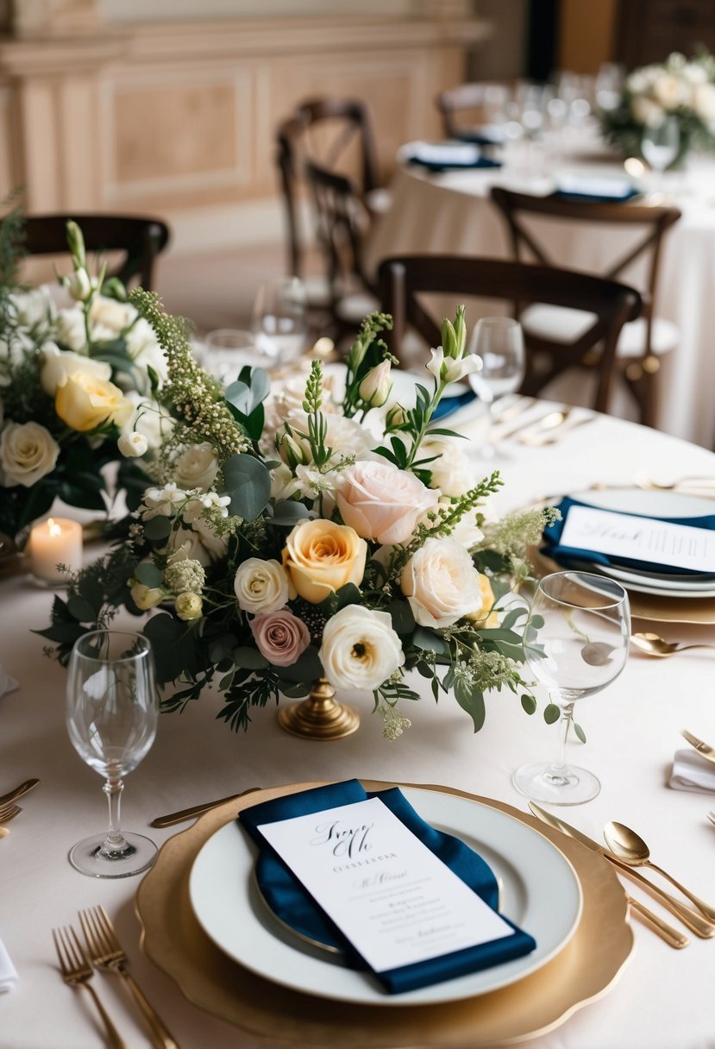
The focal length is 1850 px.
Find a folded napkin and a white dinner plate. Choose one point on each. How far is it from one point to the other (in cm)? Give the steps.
Folded napkin: at (329, 932), depth ≈ 127.3 cm
White dinner plate: at (317, 976), depth ≈ 123.5 cm
Offset in the image plane ≈ 2.1 cm
Depth offset = 127.3 - 123.5 = 3.8 cm
Straight-line distance = sqrt(offset in the image plane^2 + depth offset^2) = sqrt(2.1^2 + 3.8^2) = 4.3 cm
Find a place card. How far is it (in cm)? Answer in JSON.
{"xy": [384, 885], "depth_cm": 132.0}
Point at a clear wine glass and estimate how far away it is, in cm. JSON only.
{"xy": [112, 738], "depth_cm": 133.5}
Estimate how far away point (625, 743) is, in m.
1.58
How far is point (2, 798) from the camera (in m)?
1.47
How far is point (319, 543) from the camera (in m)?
1.47
